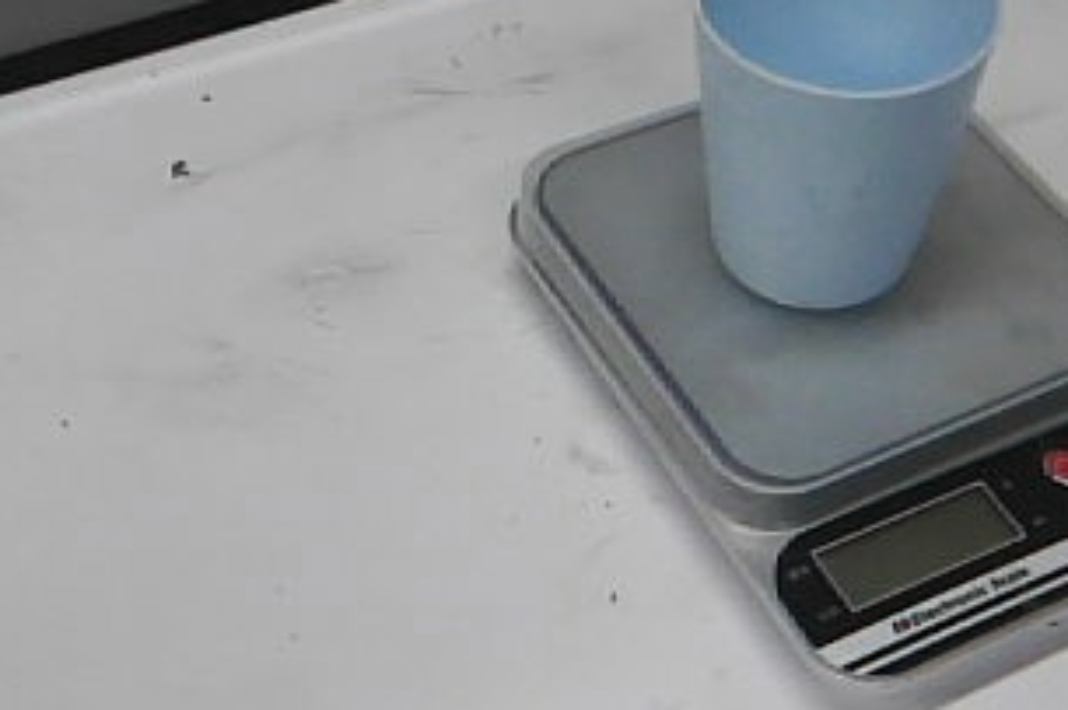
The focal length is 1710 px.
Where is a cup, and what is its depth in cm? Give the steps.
Position in the image: (845, 19)
Opposite edges: (702, 106), (971, 106)
Apparent size = 971 - 702 = 269 px
Physical size ≈ 6.5 cm
Distance = focal length * physical size / apparent size = 1710 * 6.5 / 269 = 41.3 cm
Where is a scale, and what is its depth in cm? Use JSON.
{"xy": [954, 473], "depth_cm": 45.6}
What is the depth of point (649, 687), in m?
0.436
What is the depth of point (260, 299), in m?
0.515
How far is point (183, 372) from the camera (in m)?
0.495
